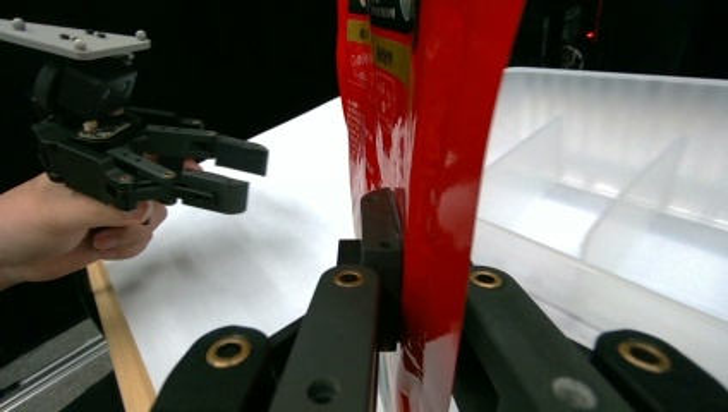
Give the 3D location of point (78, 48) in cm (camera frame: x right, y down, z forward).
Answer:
(-16.3, -8.9, 21.1)

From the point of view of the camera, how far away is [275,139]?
0.53 meters

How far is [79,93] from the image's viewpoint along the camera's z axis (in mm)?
219

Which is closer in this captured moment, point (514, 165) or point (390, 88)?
point (390, 88)

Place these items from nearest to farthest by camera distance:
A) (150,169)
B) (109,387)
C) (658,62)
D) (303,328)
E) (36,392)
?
(303,328)
(150,169)
(109,387)
(36,392)
(658,62)

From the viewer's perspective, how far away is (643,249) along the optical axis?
241 mm

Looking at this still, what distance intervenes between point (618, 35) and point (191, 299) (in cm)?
196.2

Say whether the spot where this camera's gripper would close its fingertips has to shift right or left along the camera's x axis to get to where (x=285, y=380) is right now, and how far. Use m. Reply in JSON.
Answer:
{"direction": "left", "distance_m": 0.019}

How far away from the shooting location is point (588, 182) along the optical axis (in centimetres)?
29.8

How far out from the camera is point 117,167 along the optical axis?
0.734 feet

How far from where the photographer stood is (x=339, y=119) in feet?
1.80

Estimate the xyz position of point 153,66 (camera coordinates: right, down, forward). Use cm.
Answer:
(-51.7, -34.4, 91.4)

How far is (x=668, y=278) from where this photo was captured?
0.724ft

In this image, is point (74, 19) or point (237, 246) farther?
point (74, 19)

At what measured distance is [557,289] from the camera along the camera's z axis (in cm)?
20.5

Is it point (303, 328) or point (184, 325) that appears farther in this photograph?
point (184, 325)

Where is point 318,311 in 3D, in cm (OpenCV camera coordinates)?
(-0.8, 1.8, 6.5)

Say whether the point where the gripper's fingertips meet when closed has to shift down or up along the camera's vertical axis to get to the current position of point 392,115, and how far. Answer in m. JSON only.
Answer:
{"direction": "up", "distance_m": 0.028}

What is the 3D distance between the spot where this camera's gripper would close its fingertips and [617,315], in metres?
0.14

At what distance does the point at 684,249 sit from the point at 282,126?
49.1 centimetres

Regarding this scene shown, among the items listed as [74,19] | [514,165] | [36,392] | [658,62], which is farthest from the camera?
[658,62]

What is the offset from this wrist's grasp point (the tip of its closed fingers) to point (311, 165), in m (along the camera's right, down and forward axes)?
(-0.070, -0.054, 0.330)

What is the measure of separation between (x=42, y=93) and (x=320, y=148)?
29.4 centimetres

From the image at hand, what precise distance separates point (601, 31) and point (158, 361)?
2094 millimetres

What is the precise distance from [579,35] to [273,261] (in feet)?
6.45

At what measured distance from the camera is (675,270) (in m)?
0.22

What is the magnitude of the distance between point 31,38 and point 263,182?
9.75 inches
